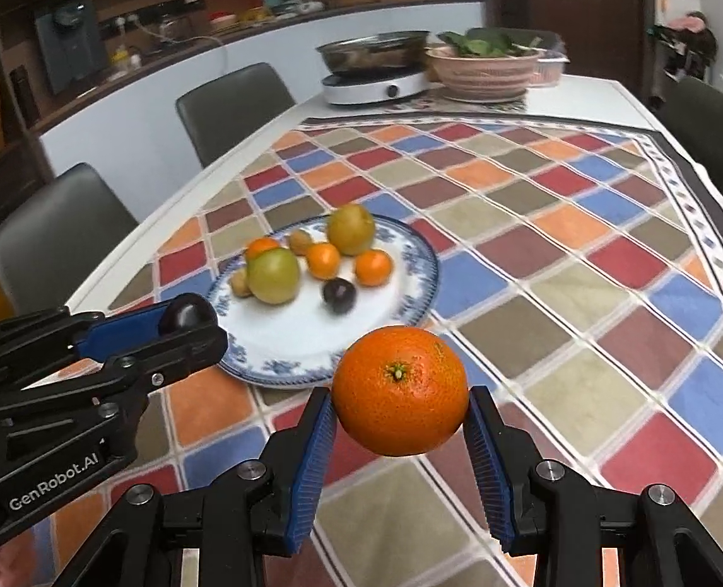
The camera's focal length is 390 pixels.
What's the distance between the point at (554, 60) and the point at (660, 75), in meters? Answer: 1.422
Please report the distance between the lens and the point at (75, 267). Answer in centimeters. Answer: 72.4
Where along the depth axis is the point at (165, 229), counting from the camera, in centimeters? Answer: 52.3
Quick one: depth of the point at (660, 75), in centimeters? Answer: 137.0
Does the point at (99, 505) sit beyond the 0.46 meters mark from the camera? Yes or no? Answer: No.
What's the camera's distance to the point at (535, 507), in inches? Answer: 2.6
